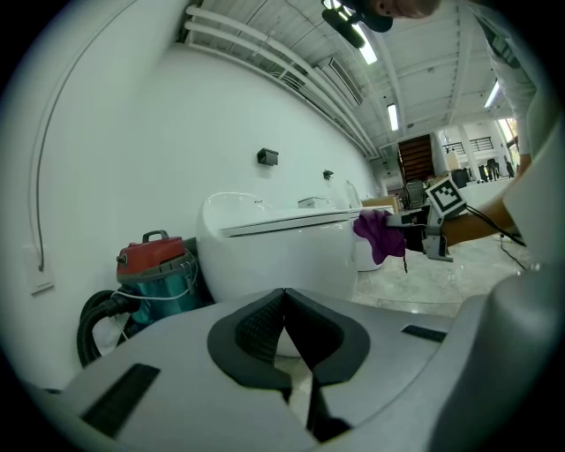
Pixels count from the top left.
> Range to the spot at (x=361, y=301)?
About 0.55 m
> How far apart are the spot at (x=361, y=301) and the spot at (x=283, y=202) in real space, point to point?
About 1.03 m
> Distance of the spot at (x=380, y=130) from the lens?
About 3.12 m
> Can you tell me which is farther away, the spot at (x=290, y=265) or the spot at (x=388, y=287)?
The spot at (x=388, y=287)
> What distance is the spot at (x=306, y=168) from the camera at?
About 1.63 m
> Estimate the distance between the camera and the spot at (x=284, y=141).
About 1.42 m
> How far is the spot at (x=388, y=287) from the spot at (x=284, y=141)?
About 1.66 m
